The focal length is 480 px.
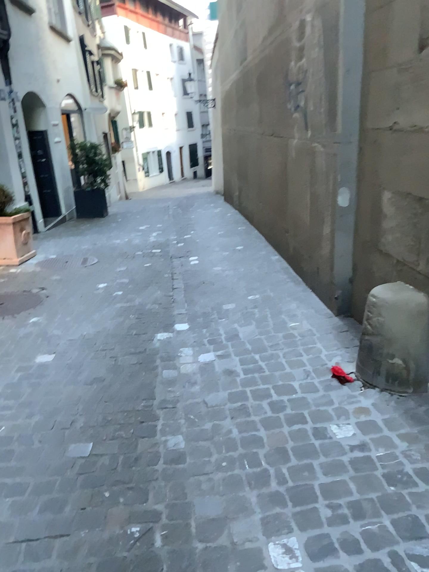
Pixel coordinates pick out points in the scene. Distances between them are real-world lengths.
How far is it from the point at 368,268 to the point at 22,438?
6.91ft

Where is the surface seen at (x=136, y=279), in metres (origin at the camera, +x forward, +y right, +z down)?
(4.49, -0.73, 0.00)

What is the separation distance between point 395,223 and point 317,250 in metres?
1.04

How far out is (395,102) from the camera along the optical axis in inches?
94.7

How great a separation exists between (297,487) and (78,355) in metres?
1.67

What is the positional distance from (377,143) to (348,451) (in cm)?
168

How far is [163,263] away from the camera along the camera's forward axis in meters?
4.95

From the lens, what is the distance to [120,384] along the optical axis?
2539mm

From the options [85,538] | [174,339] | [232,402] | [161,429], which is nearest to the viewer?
[85,538]

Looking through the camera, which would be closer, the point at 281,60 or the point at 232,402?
the point at 232,402

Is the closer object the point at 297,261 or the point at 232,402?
the point at 232,402

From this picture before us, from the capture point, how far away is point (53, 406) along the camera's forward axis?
91.7 inches

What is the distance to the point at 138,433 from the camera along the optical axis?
2.10 m

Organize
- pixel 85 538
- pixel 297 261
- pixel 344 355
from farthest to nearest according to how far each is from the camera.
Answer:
pixel 297 261 > pixel 344 355 > pixel 85 538

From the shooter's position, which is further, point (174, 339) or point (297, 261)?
point (297, 261)

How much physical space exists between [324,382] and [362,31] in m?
1.97

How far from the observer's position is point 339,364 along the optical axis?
8.38 feet

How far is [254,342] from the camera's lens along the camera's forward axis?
2.94 metres

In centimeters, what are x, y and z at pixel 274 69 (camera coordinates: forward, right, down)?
(489, 63, -216)

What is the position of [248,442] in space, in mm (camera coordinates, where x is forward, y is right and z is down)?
(1986, 144, 680)

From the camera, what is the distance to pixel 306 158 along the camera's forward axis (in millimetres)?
3863

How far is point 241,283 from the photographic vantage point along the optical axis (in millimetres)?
4098

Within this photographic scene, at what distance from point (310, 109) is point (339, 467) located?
8.63ft
